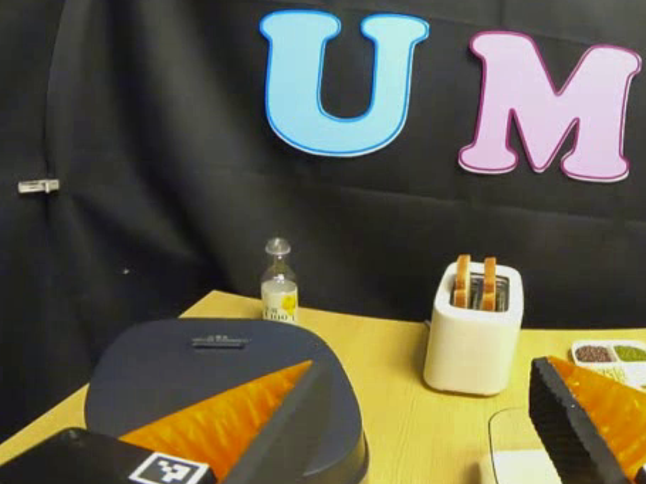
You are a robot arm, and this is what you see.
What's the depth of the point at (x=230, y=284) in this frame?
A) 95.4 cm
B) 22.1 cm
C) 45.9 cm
A

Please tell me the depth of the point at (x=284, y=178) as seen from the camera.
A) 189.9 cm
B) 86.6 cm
B

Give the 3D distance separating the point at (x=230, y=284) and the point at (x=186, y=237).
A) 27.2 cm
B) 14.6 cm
B

